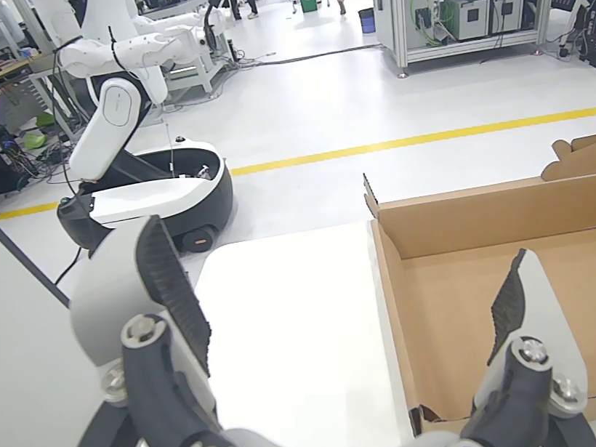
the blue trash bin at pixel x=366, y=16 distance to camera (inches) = 162.8
